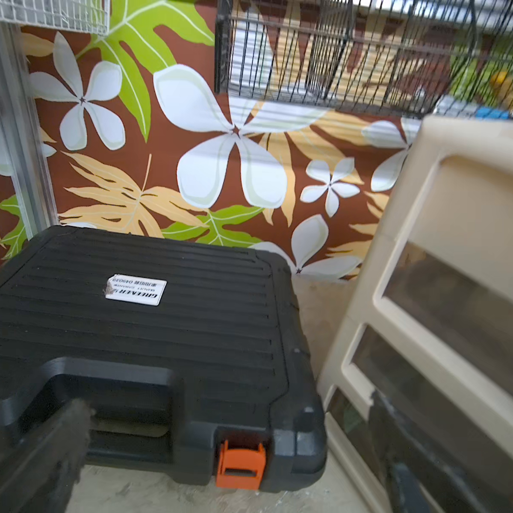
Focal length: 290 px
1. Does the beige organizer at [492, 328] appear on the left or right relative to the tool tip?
Right.
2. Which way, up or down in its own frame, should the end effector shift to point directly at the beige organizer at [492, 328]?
Down.
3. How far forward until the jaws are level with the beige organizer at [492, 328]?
About 2.7 in.
